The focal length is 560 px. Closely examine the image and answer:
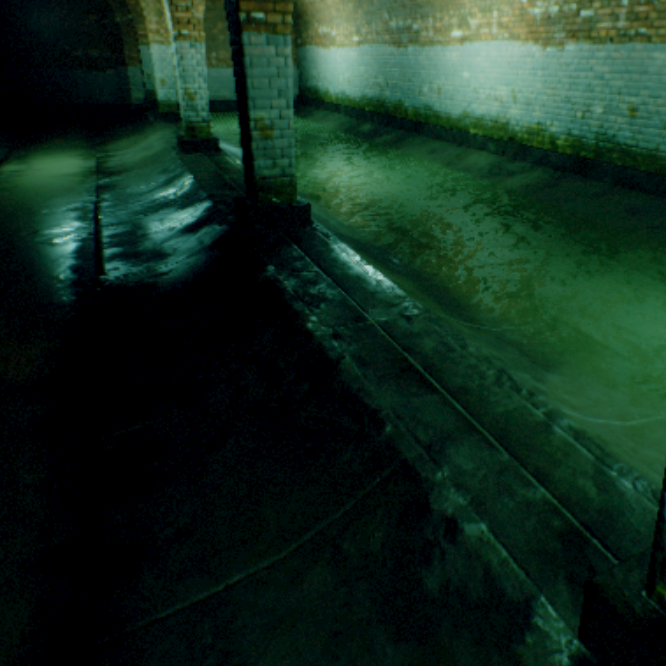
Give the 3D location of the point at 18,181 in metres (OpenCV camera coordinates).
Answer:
(-5.32, -2.69, 10.10)

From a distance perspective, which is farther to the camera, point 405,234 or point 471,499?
point 405,234

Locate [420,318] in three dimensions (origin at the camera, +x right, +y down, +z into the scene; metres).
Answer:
(0.59, -0.12, 3.68)

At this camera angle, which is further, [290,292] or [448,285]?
[448,285]

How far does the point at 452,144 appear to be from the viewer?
10325 mm

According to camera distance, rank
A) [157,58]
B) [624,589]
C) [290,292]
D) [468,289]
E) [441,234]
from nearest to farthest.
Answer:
1. [624,589]
2. [290,292]
3. [468,289]
4. [441,234]
5. [157,58]

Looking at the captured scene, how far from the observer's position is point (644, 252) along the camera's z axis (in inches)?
220

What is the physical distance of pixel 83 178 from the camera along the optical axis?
10275 mm

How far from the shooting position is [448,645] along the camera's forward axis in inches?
76.0

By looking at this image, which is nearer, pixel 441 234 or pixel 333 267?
pixel 333 267

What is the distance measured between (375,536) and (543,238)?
17.1 feet

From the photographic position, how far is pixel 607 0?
6.41 metres

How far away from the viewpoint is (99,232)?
22.5 ft

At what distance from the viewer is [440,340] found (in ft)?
11.2

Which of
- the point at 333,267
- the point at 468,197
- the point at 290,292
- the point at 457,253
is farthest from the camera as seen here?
the point at 468,197

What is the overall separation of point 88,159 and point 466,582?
40.4 feet

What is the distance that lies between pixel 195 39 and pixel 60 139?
24.1 feet

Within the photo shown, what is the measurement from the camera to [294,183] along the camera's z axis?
215 inches

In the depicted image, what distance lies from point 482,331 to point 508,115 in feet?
21.3

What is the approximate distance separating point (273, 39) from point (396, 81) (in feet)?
27.9

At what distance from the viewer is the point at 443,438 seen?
2.61 meters

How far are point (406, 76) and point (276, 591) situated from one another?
11802 millimetres

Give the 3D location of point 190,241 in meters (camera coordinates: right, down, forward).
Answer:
(-1.43, -0.99, 5.94)
